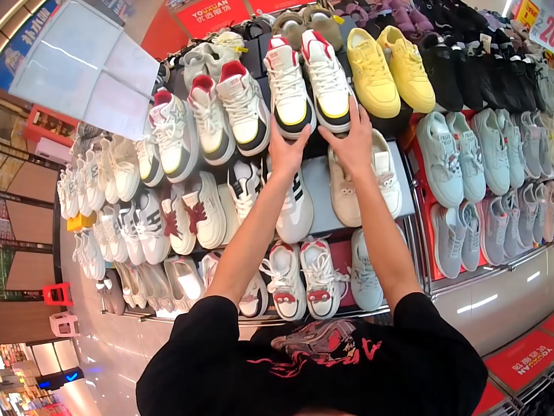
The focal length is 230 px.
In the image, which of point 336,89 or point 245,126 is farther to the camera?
point 245,126

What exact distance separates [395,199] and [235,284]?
0.402 meters

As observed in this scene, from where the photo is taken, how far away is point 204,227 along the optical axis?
616mm

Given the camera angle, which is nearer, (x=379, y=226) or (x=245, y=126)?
(x=379, y=226)

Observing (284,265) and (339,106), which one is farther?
(284,265)

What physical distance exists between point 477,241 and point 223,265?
70.8cm

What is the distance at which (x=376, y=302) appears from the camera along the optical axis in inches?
22.43

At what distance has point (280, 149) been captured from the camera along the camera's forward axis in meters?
0.452

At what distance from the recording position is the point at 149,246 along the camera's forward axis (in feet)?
2.104

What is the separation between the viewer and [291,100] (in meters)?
0.463

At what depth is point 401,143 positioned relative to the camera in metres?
0.647

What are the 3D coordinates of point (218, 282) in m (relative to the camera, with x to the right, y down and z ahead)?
(-0.105, 0.132, 0.387)

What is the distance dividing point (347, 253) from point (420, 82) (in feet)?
1.698

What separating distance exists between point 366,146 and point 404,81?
0.673ft

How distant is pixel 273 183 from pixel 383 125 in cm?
42.4

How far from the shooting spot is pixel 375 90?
1.408ft

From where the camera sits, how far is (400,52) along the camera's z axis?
0.383m

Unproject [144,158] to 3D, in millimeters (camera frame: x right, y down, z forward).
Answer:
(-374, -142, 563)

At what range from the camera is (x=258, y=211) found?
1.400ft

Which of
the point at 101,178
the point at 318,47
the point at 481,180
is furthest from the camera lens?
the point at 101,178

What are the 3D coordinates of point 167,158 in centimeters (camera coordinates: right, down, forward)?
(-28.4, -13.1, 54.0)

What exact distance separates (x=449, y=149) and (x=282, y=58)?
0.443 meters

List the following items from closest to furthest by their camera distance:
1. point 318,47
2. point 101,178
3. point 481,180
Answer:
point 318,47 < point 481,180 < point 101,178
